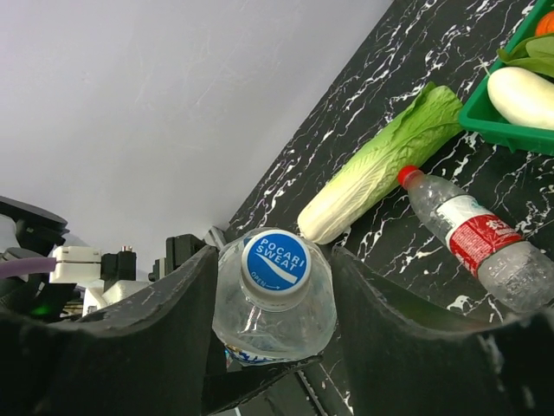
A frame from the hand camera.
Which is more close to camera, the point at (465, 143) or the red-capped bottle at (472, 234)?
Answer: The red-capped bottle at (472, 234).
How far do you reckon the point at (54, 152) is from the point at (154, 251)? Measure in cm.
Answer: Approx. 31.0 cm.
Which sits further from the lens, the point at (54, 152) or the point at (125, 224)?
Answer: The point at (125, 224).
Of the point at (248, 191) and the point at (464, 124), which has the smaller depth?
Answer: The point at (464, 124).
